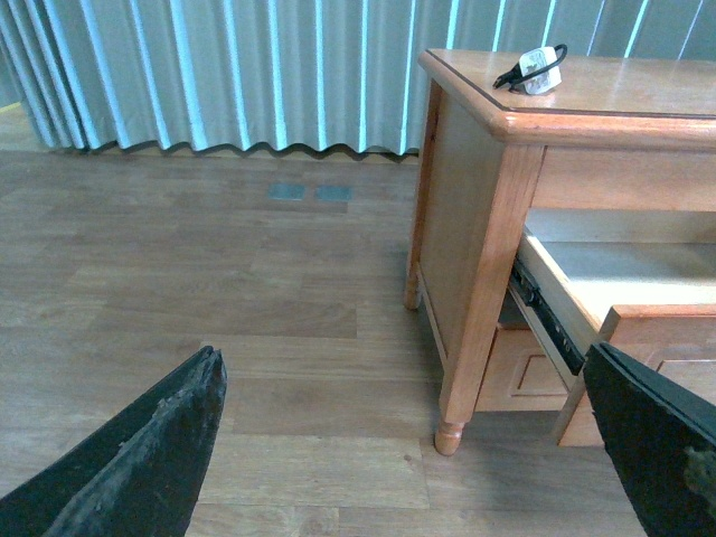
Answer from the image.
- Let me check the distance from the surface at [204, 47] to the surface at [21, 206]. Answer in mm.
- Best guess: 820 millimetres.
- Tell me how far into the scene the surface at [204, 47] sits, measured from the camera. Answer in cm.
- Around 161.2 centimetres.
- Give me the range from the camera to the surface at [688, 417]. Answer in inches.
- Roughly 2.9 inches from the viewpoint.
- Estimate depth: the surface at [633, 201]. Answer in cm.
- Its depth is about 43.6 centimetres.
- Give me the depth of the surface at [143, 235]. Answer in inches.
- Around 49.2 inches.
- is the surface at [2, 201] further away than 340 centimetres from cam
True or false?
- False
